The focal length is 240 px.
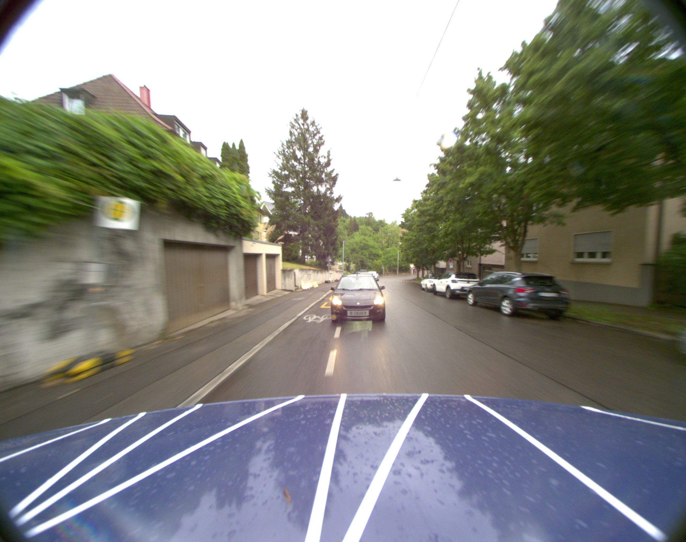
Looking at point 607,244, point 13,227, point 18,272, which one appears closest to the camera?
point 13,227

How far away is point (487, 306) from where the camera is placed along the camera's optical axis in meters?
9.50

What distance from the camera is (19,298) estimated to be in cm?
310

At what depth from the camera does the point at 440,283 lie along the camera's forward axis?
15059mm

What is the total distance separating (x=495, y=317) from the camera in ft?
28.5

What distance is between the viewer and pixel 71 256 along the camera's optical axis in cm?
366

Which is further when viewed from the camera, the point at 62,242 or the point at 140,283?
the point at 140,283

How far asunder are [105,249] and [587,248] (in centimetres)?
1851

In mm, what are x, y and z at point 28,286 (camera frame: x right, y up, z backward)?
(-4184, -169, -3190)

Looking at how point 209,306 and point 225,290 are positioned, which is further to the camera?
point 225,290

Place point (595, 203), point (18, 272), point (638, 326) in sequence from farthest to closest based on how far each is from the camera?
point (595, 203) > point (638, 326) > point (18, 272)

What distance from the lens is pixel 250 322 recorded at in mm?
7901

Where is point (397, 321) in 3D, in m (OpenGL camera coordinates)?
(1.73, -1.55, -7.81)

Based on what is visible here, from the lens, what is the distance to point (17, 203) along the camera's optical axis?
2.81 metres

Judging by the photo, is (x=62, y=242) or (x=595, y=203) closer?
(x=62, y=242)

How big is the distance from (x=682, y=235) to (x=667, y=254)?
93 centimetres

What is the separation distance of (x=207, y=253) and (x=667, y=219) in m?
17.4

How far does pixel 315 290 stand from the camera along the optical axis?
1887 cm

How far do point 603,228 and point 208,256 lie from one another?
56.2 feet

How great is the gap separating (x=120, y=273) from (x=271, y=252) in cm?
984

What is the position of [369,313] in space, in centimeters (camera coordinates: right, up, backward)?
(75, -120, -725)

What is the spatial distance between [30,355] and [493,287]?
11760mm

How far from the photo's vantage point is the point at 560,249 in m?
13.9
